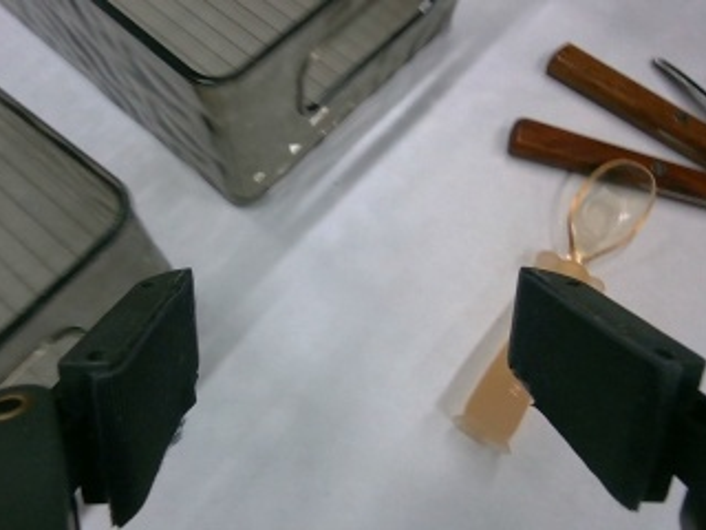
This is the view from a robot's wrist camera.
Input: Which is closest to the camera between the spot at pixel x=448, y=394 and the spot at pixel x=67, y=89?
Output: The spot at pixel x=448, y=394
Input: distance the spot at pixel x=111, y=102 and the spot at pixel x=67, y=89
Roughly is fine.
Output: ~2 centimetres
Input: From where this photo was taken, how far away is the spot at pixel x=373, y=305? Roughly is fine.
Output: ~19 centimetres
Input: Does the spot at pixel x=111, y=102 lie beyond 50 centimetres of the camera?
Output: No
